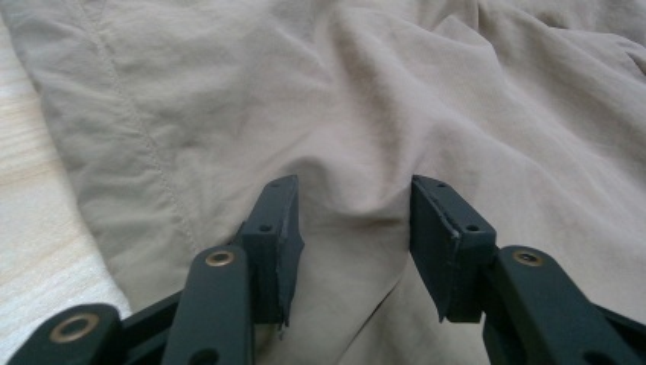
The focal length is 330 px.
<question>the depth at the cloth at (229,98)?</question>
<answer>About 12.1 cm</answer>
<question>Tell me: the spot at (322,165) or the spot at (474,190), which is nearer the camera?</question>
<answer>The spot at (322,165)</answer>
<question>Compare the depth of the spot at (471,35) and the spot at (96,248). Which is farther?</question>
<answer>The spot at (471,35)</answer>
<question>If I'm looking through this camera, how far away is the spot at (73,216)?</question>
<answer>About 10.2 cm</answer>
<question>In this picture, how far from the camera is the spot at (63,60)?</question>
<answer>About 10.2 cm</answer>
